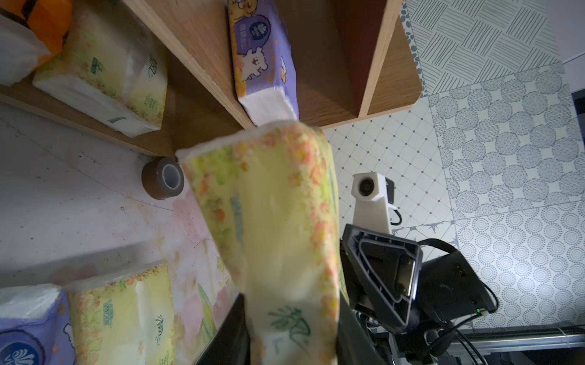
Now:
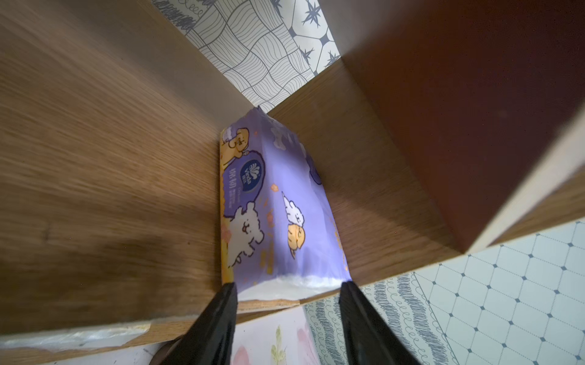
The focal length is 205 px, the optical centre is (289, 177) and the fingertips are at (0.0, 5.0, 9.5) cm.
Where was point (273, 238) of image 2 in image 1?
[274, 68]
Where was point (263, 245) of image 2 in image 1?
[267, 71]
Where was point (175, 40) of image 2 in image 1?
out of view
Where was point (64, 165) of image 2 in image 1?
out of view
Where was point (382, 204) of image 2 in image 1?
[325, 89]
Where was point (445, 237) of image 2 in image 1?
[352, 109]
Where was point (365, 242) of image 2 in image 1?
[311, 108]
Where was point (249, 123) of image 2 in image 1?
out of view
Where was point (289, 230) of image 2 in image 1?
[281, 70]
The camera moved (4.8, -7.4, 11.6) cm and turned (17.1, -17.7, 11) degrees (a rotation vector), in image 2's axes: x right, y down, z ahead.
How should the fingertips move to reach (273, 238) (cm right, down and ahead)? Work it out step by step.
In image 1: (274, 68)
Lens distortion: small, but non-square pixels can throw off triangulation
Depth by eye: about 11.6 cm
Right of the camera: about -0.9 cm
Down from the camera: about 3.2 cm
Offset = (right, down, depth) - fingertips = (-0.9, 3.2, 11.6) - (0.0, 5.0, 9.5) = (-0.9, -1.8, 2.1) cm
Between the fingers? no
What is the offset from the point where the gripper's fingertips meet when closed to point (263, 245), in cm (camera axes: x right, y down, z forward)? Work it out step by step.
In image 1: (267, 71)
Lens distortion: small, but non-square pixels can throw off triangulation
Depth by eye: about 11.8 cm
Right of the camera: about -1.5 cm
Down from the camera: about 3.6 cm
Offset = (right, down, depth) - fingertips = (-1.5, 3.6, 11.8) - (0.0, 5.0, 9.5) = (-1.5, -1.4, 2.3) cm
Between the fingers? no
